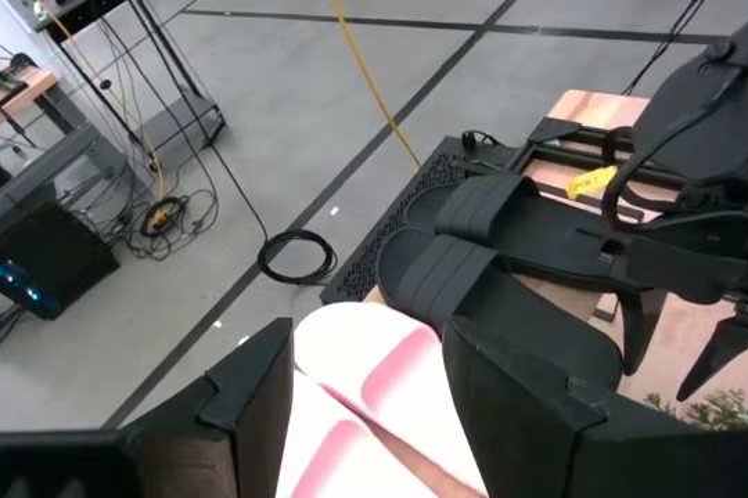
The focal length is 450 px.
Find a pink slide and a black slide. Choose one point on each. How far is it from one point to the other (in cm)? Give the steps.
Pink slide: pixel (366, 350), depth ~ 38.8 cm
Black slide: pixel (442, 278), depth ~ 40.9 cm
Difference in the image plane ~ 9.4 cm
Depth difference = 40.9 - 38.8 = 2.1 cm
Straight-line distance = sqrt(difference in the image plane**2 + depth difference**2) = sqrt(9.4**2 + 2.1**2) = 9.6 cm
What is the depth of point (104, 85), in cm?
247.4
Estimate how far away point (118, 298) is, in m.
2.221
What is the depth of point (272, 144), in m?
2.582
